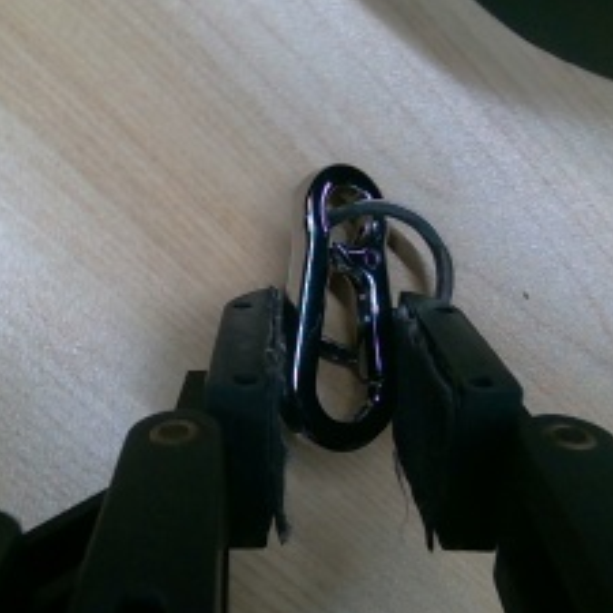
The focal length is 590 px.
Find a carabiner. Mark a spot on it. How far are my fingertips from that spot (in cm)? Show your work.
Where the fingertips would meet: at (334, 355), depth ≈ 11.2 cm
Carabiner: at (350, 257), depth ≈ 9.1 cm
Forward = object depth - fingertip depth = 9.1 - 11.2 = -2.1 cm
Right of the fingertips ≈ 0.1 cm
Down from the fingertips ≈ -1.6 cm
Distance = √(forward² + right² + down²) = √((-2.1)² + 0.1² + (-1.6)²) = 2.6 cm
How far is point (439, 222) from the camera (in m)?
0.11
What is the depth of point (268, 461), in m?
0.07
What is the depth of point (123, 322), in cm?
10.7
